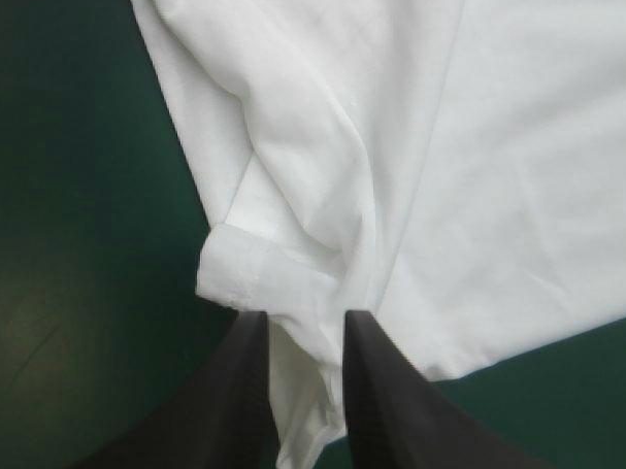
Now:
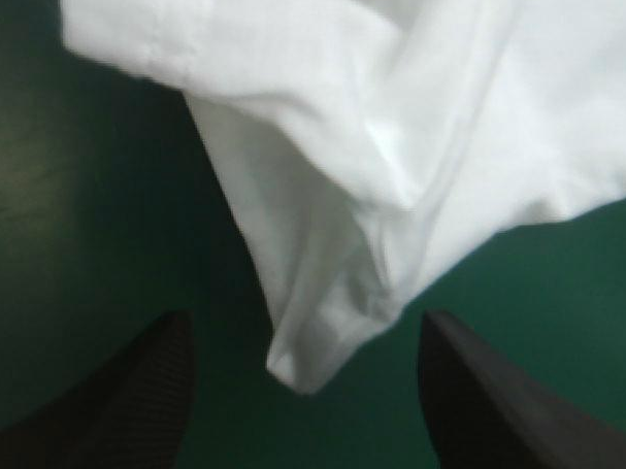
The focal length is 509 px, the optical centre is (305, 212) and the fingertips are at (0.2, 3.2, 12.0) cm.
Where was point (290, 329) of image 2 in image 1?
[289, 442]
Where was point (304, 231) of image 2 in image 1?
[299, 384]
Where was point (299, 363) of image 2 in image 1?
[294, 461]
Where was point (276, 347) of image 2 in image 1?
[282, 454]
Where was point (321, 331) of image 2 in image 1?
[305, 438]
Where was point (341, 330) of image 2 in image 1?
[315, 435]
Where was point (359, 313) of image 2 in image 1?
[323, 423]
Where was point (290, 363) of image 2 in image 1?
[289, 462]
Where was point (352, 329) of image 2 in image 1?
[320, 433]
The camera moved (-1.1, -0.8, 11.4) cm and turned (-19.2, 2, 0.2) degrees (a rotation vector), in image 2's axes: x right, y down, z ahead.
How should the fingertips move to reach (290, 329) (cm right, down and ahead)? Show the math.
Match in image 1: (289, 442)
Lens distortion: small
Without the rotation = (289, 442) rotated by (19.2, -2, -0.2) degrees = (274, 258)
Disparity in y = 258 - 329 = -71 px
Pixels from centre = 258 - 212 = 46 px
Depth = (focal length × move down - pixels from centre × move ahead) / disparity = (509 × (-0.8) - 46 × 11.4) / (-71) = (-407.2 - 524.4) / (-71) = -931.6 / (-71) = 13.1 cm
Right of the camera = (x - centre x) × depth / focal length = (290 - 305) × 13.1 / 509 = -0.4 cm
Down from the camera = (y - centre y) × depth / focal length = (329 - 212) × 13.1 / 509 = 3.0 cm
From the fingertips = (right, down, depth) - fingertips = (-0.4, 3.0, 13.1) - (0.2, 3.2, 12.0) = (-0.6, -0.2, 1.1) cm
Would the fingertips close on that exact spot? maybe
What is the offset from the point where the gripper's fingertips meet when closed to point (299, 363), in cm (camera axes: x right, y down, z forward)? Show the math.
Match in image 1: (294, 461)
Lens distortion: small
Without the rotation = (294, 461) rotated by (19.2, -2, -0.2) degrees = (278, 274)
Disparity in y = 274 - 363 = -89 px
Pixels from centre = 274 - 212 = 62 px
Depth = (focal length × move down - pixels from centre × move ahead) / disparity = (509 × (-0.8) - 62 × 11.4) / (-89) = (-407.2 - 706.8) / (-89) = -1114 / (-89) = 12.5 cm
Right of the camera = (x - centre x) × depth / focal length = (299 - 305) × 12.5 / 509 = -0.1 cm
Down from the camera = (y - centre y) × depth / focal length = (363 - 212) × 12.5 / 509 = 3.7 cm
From the fingertips = (right, down, depth) - fingertips = (-0.1, 3.7, 12.5) - (0.2, 3.2, 12.0) = (-0.3, 0.5, 0.5) cm
Would the fingertips close on that exact spot? yes
